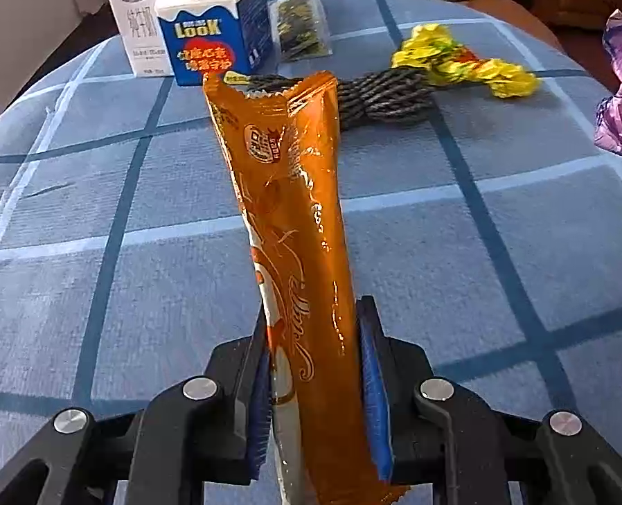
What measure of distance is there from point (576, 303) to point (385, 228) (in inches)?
4.20

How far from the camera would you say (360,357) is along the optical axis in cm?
10.3

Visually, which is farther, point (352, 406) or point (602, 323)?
point (602, 323)

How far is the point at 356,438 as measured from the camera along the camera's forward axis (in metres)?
0.098

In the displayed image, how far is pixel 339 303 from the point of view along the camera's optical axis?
106 millimetres

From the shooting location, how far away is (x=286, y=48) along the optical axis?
341 mm

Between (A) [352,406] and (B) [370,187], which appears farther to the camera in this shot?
(B) [370,187]

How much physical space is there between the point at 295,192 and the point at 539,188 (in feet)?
0.591

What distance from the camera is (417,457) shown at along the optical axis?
0.067m

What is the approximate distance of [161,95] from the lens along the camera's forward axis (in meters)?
0.333

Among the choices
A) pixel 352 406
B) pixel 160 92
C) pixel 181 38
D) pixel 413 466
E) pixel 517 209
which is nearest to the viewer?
pixel 413 466

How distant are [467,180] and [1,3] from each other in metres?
2.056

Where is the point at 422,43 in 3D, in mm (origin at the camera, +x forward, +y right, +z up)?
(279, 82, 151)

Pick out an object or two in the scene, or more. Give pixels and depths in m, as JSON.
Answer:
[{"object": "white carton", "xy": [129, 2], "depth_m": 0.295}, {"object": "long orange wrapper", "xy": [292, 248], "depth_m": 0.106}, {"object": "blue checked tabletop", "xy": [39, 276], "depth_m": 0.224}, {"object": "blue carton", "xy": [216, 23], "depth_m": 0.286}, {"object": "yellow crumpled wrapper", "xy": [462, 68], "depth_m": 0.270}]

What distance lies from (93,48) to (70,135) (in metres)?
0.169

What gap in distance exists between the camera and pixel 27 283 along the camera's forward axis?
220mm

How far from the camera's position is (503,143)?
0.251 meters

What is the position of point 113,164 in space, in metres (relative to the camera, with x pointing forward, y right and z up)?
(0.281, -0.142, 0.060)
